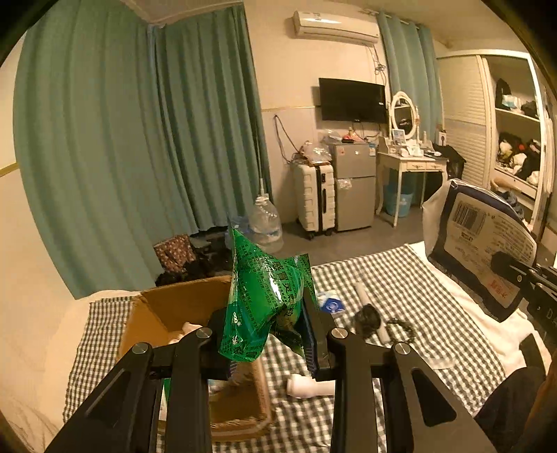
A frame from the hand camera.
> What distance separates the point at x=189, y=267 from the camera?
The depth is 144.4 cm.
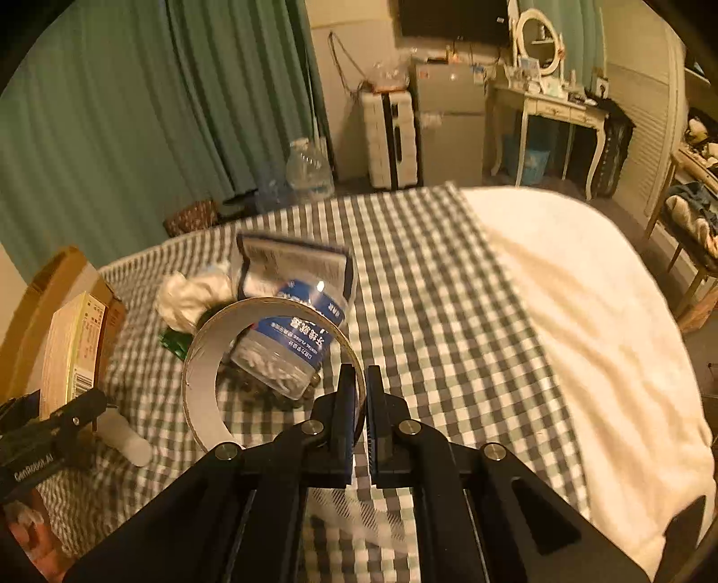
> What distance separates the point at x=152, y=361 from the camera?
The depth is 25.2 cm.
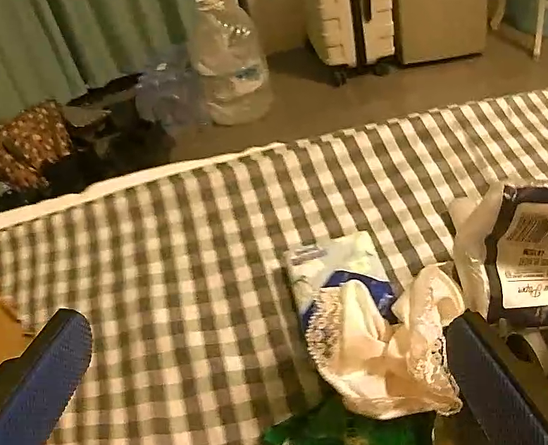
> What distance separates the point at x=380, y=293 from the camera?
The depth is 21.7 cm.
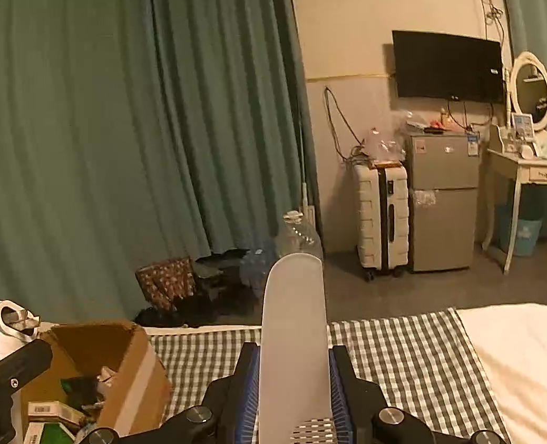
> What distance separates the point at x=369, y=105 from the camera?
The depth is 178.1 cm.
